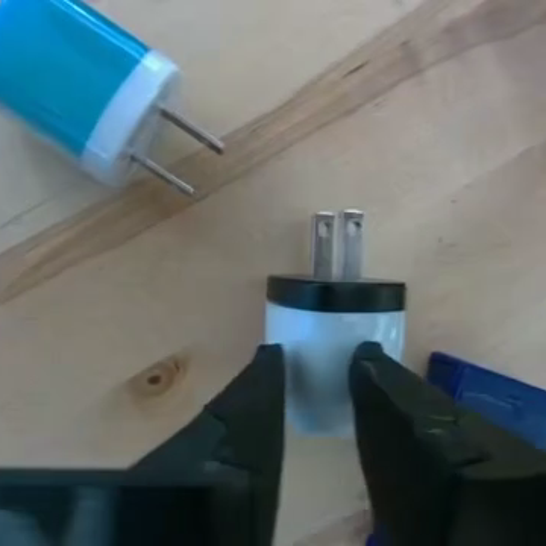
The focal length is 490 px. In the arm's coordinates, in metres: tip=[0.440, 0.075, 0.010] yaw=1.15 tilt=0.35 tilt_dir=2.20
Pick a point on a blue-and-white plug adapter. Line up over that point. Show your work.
Blue-and-white plug adapter: pixel (75, 82)
Going straight down, the gripper lands at: (318, 363)
Offset right in the image ≈ -0.049 m
Offset up in the image ≈ 0.058 m
Image right, in the arm's axes = (cos(yaw), sin(yaw)) = (cos(1.15), sin(1.15)) = (0.408, 0.913)
Image up, in the arm's axes = (-sin(yaw), cos(yaw)) = (-0.913, 0.408)
Move = offset right × image right + offset up × image up = -0.049 × (0.408, 0.913) + 0.058 × (-0.913, 0.408) = (-0.073, -0.021) m
Goal = tip + move = (0.440, 0.075) + (-0.073, -0.021) = (0.367, 0.054) m
Distance to move = √((-0.073)² + (-0.021)²) = 0.076 m
Lined up before moving (within 0.02 m)? 0.076 ≥ 0.02, so no
